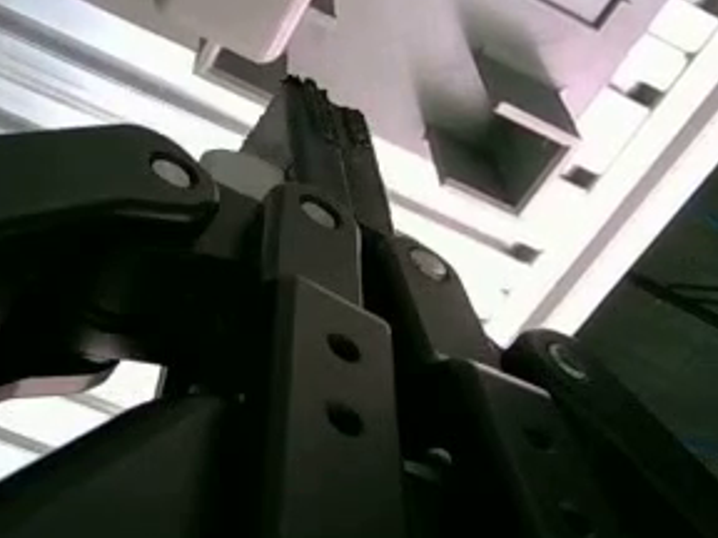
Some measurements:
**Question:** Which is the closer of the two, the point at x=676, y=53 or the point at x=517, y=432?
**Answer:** The point at x=517, y=432

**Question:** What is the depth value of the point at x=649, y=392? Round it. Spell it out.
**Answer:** One hundred sixty-two centimetres

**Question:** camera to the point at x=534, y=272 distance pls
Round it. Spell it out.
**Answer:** Forty-two centimetres

